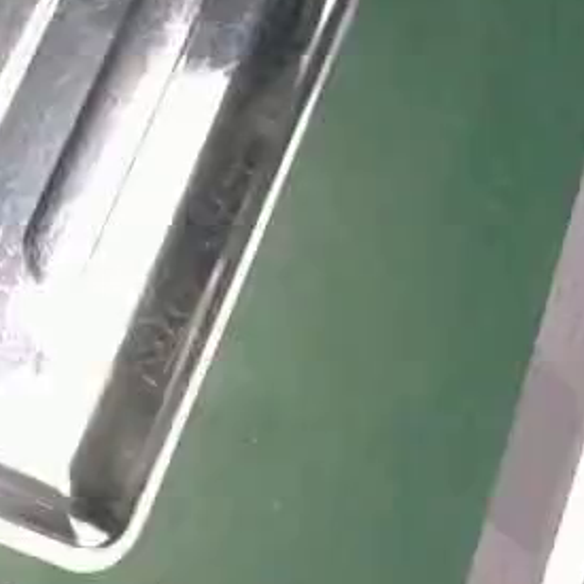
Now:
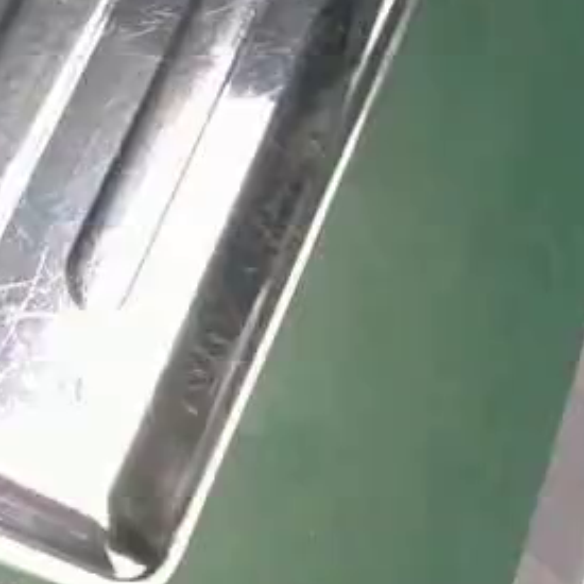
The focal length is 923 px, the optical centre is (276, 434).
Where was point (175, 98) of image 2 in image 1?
[129, 74]
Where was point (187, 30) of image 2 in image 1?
[141, 6]
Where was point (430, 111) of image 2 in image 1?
[387, 88]
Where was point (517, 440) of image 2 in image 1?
[478, 413]
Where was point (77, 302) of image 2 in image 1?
[36, 275]
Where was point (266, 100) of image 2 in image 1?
[220, 76]
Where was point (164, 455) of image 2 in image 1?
[124, 426]
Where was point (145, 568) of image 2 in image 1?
[107, 536]
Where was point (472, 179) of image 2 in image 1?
[430, 155]
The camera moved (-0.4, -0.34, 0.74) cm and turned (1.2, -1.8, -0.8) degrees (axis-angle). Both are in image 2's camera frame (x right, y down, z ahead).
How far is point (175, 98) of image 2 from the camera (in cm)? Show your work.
In image 1: (129, 74)
Lens distortion: small
Corrected for the turn = (129, 74) rotated by (-1.2, 1.8, 0.8) degrees = (164, 96)
Shift in x = 164 - 175 = -11 px
Pixels from centre = 164 - 276 = -112 px
Depth = (focal length * move right - pixels from centre * move ahead) / shift = (923 * (-0.4) - (-112) * 0.74) / (-11) = (-369.2 - (-82.88)) / (-11) = -286.32 / (-11) = 26.0 cm
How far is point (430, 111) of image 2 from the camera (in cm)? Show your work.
In image 1: (387, 88)
Lens distortion: small
Corrected for the turn = (387, 88) rotated by (-1.2, 1.8, 0.8) degrees = (420, 110)
Shift in x = 420 - 430 = -10 px
Pixels from centre = 420 - 276 = 144 px
Depth = (focal length * move right - pixels from centre * move ahead) / shift = (923 * (-0.4) - 144 * 0.74) / (-10) = (-369.2 - 106.56) / (-10) = -475.76 / (-10) = 47.6 cm
